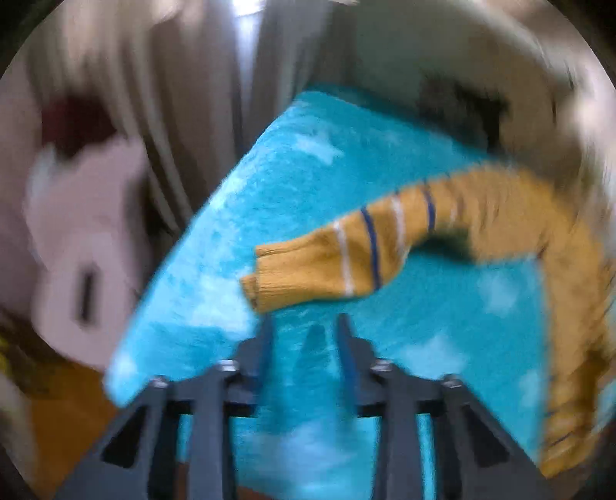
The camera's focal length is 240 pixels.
Could you estimate how far the spot at pixel (211, 298) is from the camera, in cm? Digits only.
18.0
In terms of depth, which comes first from the camera: the spot at pixel (305, 355) or the spot at pixel (296, 99)?
spot at pixel (305, 355)
The spot located at (308, 173) — depth, in cm? Digits only.
25.5
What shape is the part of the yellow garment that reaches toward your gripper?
It is a long, tube-like sleeve shape that ends in a cuff.
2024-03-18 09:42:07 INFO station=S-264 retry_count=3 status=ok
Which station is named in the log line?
S-264
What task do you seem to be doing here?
You seem to be reaching for a yellow garment laid on a blue surface, perhaps to pick it up or fold it.
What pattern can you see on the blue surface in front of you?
It has lighter, star-like shapes scattered across it.
Depth-wise, which is further back, the spot at pixel (427, 291) or the spot at pixel (397, 131)?
spot at pixel (397, 131)
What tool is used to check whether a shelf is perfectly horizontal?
A spirit level
